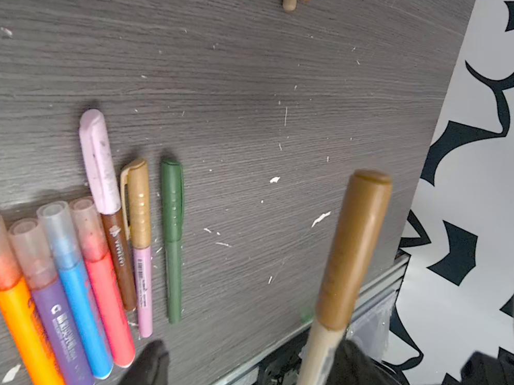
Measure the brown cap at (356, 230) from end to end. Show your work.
True span ≈ 5.7 cm
Edges: (329, 329), (374, 170)
Apparent span = √((374 − 329)² + (329 − 170)²) = 165 px
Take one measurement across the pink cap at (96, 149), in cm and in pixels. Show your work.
True span ≈ 5.9 cm
Edges: (88, 110), (110, 214)
Apparent span = √((110 − 88)² + (214 − 110)²) = 106 px
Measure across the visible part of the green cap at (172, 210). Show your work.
True span ≈ 5.8 cm
Edges: (172, 160), (172, 241)
Apparent span = 241 − 160 = 81 px
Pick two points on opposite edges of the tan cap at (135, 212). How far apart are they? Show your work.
True span ≈ 5.9 cm
Edges: (133, 160), (137, 249)
Apparent span = √((137 − 133)² + (249 − 160)²) = 89 px
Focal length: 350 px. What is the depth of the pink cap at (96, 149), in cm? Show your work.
Depth = focal length × true span / apparent span = 350 × 5.9 / 106 = 19.5 cm
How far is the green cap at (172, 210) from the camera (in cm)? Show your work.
Depth = focal length × true span / apparent span = 350 × 5.8 / 81 = 25.1 cm
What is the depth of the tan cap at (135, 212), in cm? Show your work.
Depth = focal length × true span / apparent span = 350 × 5.9 / 89 = 23.2 cm
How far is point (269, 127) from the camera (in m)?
0.300
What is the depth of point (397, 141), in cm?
49.0
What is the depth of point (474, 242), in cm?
60.8
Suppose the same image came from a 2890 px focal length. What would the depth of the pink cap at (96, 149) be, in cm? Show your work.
Depth = focal length × true span / apparent span = 2890 × 5.9 / 106 = 160.9 cm
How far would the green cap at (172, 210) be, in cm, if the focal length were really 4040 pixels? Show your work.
Depth = focal length × true span / apparent span = 4040 × 5.8 / 81 = 289.3 cm
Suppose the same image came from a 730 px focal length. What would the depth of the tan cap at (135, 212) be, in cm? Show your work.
Depth = focal length × true span / apparent span = 730 × 5.9 / 89 = 48.4 cm
